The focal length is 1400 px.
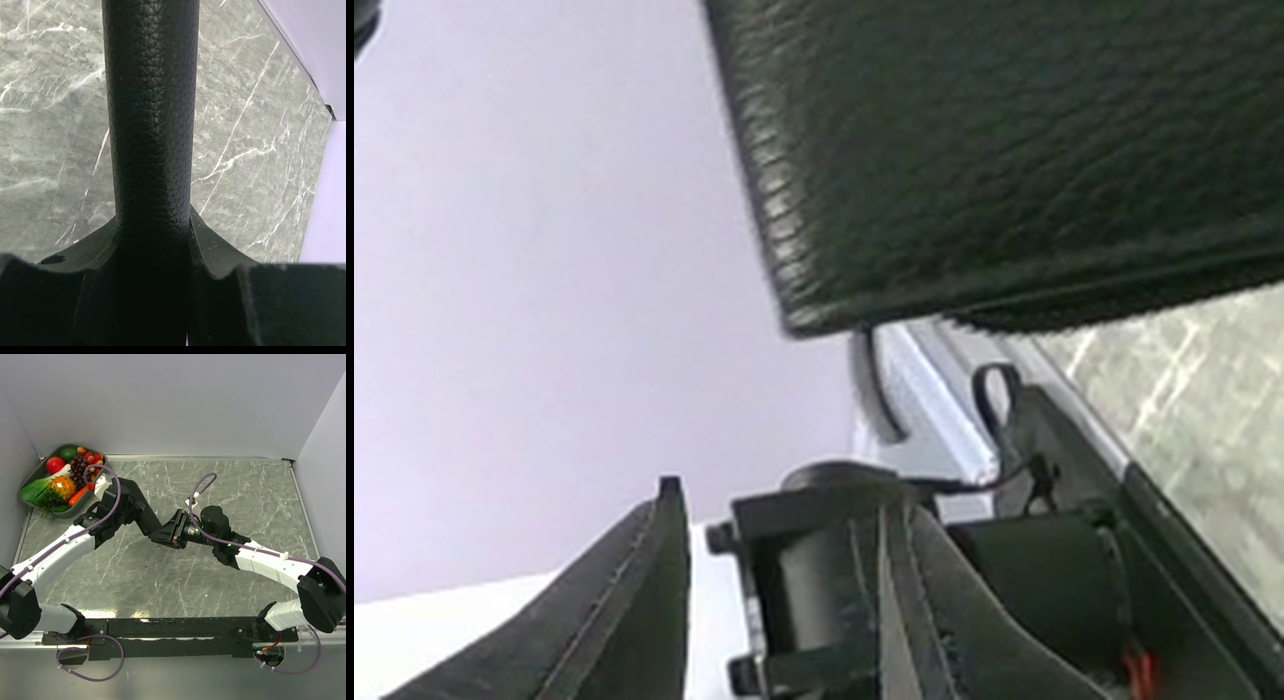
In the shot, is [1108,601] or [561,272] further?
[561,272]

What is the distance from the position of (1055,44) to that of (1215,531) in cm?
36.5

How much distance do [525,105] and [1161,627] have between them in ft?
1.26

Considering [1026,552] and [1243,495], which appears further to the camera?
[1026,552]

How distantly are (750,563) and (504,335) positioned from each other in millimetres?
319

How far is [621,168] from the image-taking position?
27.61 inches

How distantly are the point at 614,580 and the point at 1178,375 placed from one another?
39.3 centimetres

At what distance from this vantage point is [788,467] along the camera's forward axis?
821 mm

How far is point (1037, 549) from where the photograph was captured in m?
0.50

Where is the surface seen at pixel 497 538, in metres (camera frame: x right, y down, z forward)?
(-0.181, 0.106, 0.788)

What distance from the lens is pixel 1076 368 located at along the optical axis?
0.56 metres

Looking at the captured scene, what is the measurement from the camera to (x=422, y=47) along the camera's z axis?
0.64 m

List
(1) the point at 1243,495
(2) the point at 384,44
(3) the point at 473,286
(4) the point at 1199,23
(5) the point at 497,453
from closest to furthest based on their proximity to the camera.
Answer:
(4) the point at 1199,23 < (1) the point at 1243,495 < (2) the point at 384,44 < (3) the point at 473,286 < (5) the point at 497,453

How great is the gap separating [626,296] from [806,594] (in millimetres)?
323

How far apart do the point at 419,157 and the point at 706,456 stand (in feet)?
0.79

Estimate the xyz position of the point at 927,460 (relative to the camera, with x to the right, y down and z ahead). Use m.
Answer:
(0.054, 0.055, 0.700)

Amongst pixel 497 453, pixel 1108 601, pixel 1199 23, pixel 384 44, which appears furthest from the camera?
pixel 497 453

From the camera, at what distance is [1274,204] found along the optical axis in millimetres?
120

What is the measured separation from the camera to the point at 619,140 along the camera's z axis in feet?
2.27

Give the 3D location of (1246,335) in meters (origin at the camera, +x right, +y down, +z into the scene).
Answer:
(0.135, -0.004, 0.441)

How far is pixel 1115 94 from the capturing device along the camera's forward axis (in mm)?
124

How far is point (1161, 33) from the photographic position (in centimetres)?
12.2

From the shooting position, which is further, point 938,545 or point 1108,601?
point 1108,601
